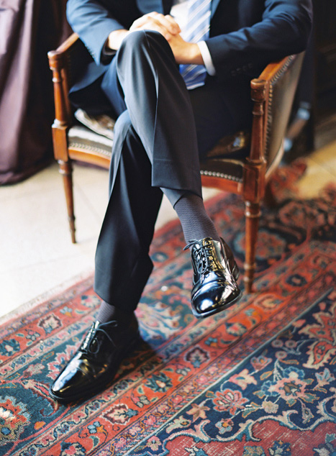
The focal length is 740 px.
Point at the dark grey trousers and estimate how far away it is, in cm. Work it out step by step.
Location: (150, 156)
Endpoints: (120, 307), (168, 44)
Span in the image = sqrt((168 - 120)**2 + (307 - 44)**2) = 267 px
Real span ~ 60.2 cm
Distance from the camera = focal length * real span / span in the image = 740 * 60.2 / 267 = 166.8 cm
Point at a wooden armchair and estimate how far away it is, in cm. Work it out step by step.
Location: (216, 161)
Endpoints: (55, 122), (281, 152)
Span in the image = sqrt((281 - 55)**2 + (152 - 122)**2) = 228 px
Real span ~ 56.8 cm
Distance from the camera = focal length * real span / span in the image = 740 * 56.8 / 228 = 184.4 cm
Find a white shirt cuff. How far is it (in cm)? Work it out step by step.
Location: (206, 58)
Endpoints: (201, 41), (213, 75)
Span in the image = sqrt((213 - 201)**2 + (75 - 41)**2) = 36 px
Real span ~ 8.6 cm
Distance from the camera = focal length * real span / span in the image = 740 * 8.6 / 36 = 176.8 cm
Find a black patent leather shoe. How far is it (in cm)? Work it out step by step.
Location: (95, 360)
Endpoints: (58, 400), (135, 318)
Span in the image = sqrt((135 - 58)**2 + (400 - 318)**2) = 112 px
Real span ~ 25.7 cm
Distance from the camera = focal length * real span / span in the image = 740 * 25.7 / 112 = 169.8 cm
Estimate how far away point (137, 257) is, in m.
1.682
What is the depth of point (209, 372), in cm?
173.2
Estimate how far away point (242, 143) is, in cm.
181.1
